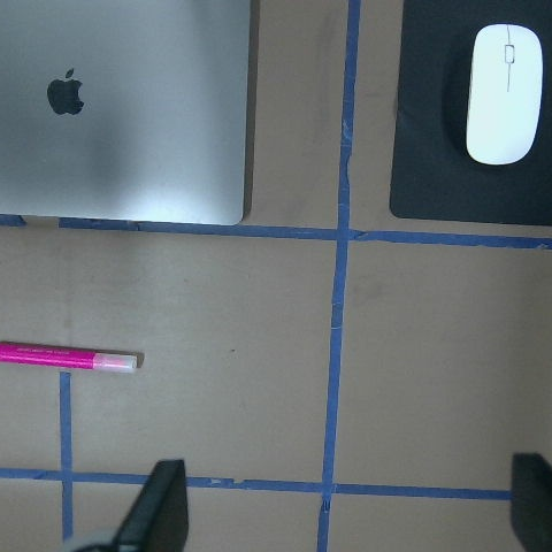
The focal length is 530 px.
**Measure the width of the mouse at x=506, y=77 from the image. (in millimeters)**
60 millimeters

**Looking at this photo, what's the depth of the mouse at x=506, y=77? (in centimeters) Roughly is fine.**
43 centimeters

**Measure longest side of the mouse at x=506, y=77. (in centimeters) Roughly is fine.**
11 centimeters

